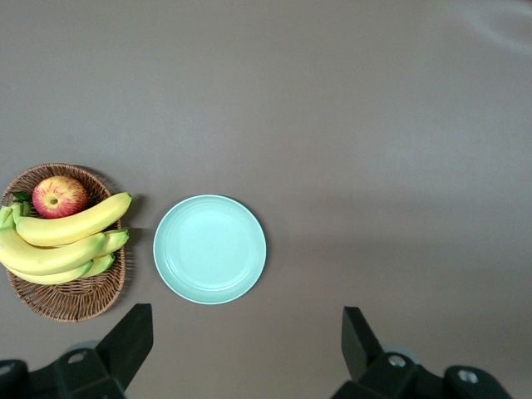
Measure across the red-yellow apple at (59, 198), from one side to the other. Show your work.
Real span ≈ 6.4 cm
Opposite edges: (54, 176), (64, 216)
Span in the image = √((64 − 54)² + (216 − 176)²) = 41 px
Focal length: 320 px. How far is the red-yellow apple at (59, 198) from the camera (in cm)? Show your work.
Depth = focal length × real span ÷ span in the image = 320 × 6.4 ÷ 41 = 50.0 cm
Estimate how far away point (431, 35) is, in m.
0.562
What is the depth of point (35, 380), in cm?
10.0
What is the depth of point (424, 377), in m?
0.102
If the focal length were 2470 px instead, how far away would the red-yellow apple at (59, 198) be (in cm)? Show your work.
Depth = focal length × real span ÷ span in the image = 2470 × 6.4 ÷ 41 = 385.6 cm
